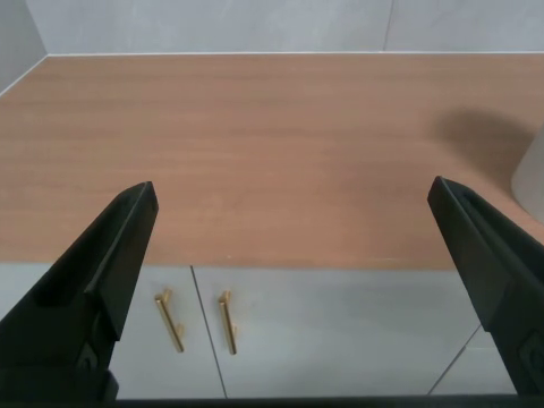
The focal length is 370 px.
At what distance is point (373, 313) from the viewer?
527mm

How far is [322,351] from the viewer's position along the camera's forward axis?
0.638 metres

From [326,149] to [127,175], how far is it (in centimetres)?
30.3

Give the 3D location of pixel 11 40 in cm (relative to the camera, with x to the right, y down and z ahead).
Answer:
(-54.4, -34.3, 76.0)

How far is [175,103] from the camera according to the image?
2.267 feet

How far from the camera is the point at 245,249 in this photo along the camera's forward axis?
1.406 feet

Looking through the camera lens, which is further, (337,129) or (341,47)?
(341,47)

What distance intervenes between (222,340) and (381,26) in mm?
735

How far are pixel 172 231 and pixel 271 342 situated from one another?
0.931ft

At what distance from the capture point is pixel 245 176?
53.0 centimetres

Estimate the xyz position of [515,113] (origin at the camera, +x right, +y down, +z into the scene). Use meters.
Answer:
(0.435, -0.161, 0.660)

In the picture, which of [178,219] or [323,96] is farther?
[323,96]

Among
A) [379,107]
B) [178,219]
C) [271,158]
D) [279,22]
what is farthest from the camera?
[279,22]

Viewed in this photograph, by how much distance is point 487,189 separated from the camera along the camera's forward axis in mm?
509

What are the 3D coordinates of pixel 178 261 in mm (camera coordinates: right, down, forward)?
(-107, 65, 420)

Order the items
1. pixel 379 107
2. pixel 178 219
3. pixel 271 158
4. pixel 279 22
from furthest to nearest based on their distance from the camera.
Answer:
pixel 279 22 > pixel 379 107 > pixel 271 158 > pixel 178 219

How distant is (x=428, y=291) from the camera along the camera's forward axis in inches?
19.01

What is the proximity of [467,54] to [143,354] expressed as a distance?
95.0 cm

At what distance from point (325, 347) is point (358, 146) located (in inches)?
13.37

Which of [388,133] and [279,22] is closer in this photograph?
[388,133]

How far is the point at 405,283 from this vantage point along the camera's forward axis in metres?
0.468

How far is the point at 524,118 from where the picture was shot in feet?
2.134

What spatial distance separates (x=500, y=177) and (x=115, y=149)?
0.580 metres
